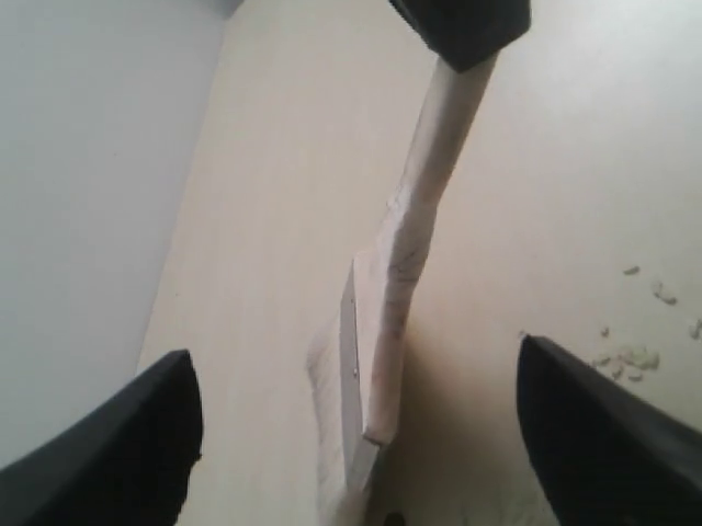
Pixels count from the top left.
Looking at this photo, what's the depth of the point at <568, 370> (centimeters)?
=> 9.7 cm
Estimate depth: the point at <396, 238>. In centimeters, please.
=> 15.8 cm
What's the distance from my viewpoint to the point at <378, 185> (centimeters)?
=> 30.2 cm
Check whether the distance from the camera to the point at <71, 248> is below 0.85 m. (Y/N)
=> Y
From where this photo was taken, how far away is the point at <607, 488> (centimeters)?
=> 8.2 cm
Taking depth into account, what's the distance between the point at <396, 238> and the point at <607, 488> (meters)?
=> 0.088 m
